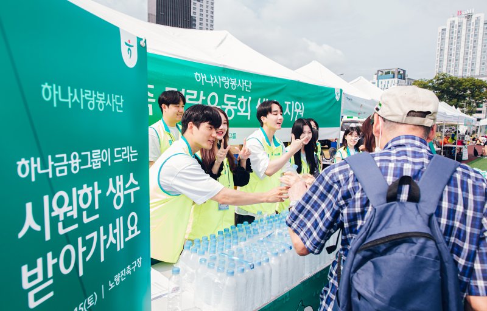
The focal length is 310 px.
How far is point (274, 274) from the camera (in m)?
1.659
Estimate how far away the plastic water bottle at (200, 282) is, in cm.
152.1
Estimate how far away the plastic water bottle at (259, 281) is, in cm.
156.4
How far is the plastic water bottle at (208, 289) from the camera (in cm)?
148.6
